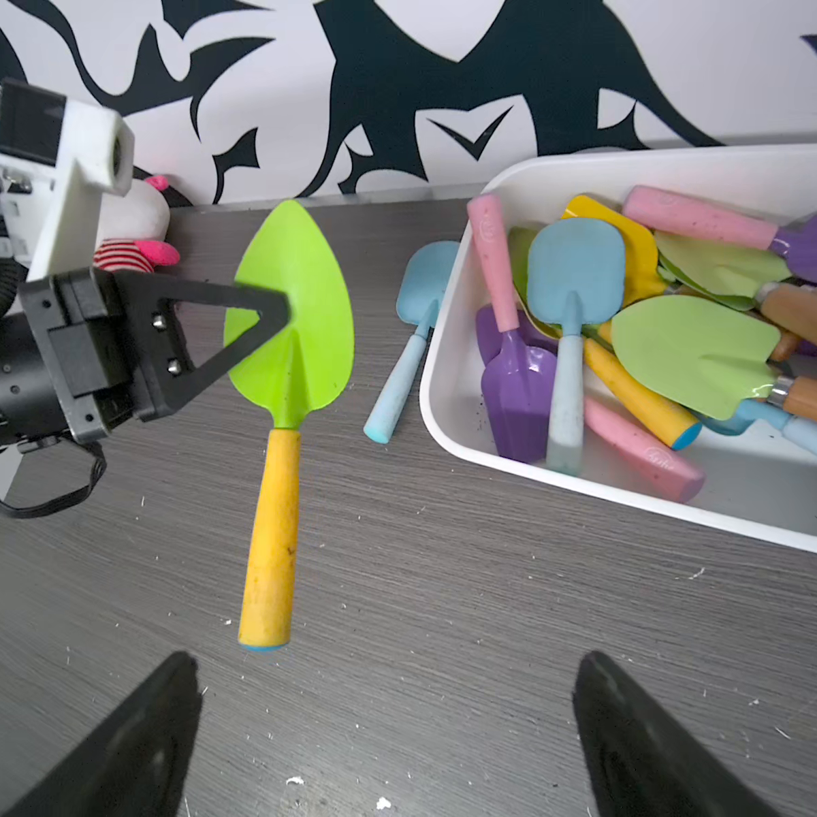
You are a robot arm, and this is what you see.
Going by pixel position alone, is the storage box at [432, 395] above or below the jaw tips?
The storage box at [432, 395] appears above the jaw tips in the camera image.

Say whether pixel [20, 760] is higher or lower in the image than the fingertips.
Pixel [20, 760] is lower in the image.

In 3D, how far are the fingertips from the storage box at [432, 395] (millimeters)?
The distance separating the storage box at [432, 395] from the fingertips is 262mm.

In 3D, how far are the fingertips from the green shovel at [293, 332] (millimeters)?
The distance separating the green shovel at [293, 332] from the fingertips is 183mm.

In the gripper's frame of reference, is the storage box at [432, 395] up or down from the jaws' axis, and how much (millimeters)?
The up/down move of the end effector in its own frame that lines it up with the storage box at [432, 395] is 58mm down.

